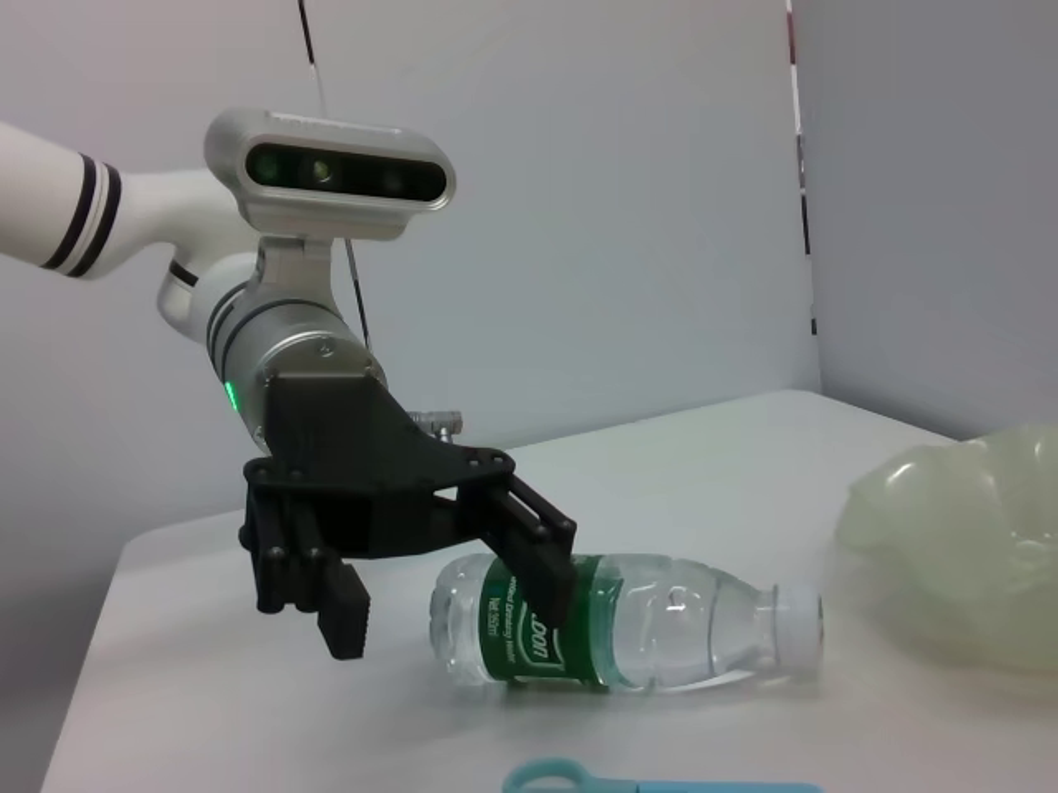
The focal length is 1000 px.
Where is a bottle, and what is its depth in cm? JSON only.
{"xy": [655, 620], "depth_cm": 44.4}
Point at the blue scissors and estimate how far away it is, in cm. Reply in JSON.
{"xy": [559, 767], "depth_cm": 41.4}
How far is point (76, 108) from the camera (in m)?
0.76
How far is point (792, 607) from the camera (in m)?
0.44
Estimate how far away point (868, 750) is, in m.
0.40
